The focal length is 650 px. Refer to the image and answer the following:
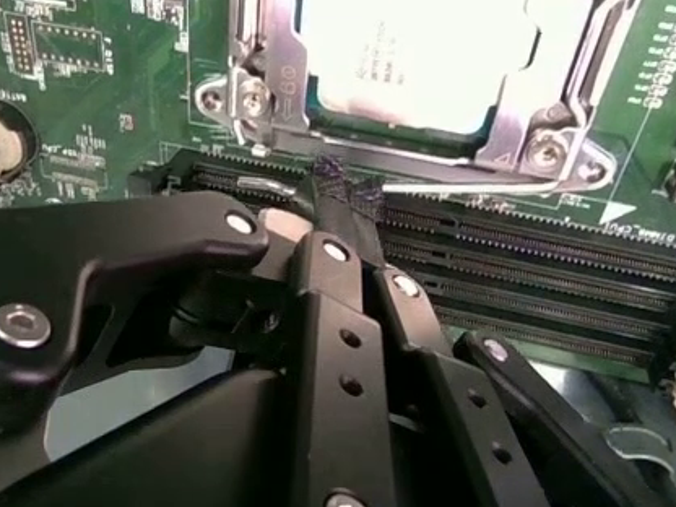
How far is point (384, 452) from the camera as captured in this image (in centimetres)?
7.6

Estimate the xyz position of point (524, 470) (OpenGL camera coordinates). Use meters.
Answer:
(0.024, -0.028, -0.086)

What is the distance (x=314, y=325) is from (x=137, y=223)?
1.24 inches

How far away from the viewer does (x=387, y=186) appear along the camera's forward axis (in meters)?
0.166

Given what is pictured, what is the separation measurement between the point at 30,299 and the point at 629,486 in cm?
9.1

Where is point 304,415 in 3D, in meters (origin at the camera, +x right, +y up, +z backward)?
(-0.004, -0.019, -0.075)

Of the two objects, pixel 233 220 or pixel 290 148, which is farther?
pixel 290 148

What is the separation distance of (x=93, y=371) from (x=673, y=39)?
0.129 m

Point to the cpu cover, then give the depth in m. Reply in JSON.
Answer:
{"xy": [255, 44], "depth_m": 0.147}

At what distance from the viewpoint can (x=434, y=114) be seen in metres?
0.147

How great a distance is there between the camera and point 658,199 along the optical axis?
15.7cm

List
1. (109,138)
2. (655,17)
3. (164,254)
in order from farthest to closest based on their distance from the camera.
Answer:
1. (109,138)
2. (655,17)
3. (164,254)

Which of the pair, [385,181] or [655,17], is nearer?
[655,17]

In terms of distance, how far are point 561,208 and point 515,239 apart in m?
0.013

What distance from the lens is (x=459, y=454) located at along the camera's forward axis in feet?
0.279

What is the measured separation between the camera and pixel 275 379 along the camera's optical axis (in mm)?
88

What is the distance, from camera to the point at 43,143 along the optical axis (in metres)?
0.182

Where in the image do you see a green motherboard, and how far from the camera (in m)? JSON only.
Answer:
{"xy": [75, 44], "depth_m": 0.162}

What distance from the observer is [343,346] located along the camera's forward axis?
0.091 metres
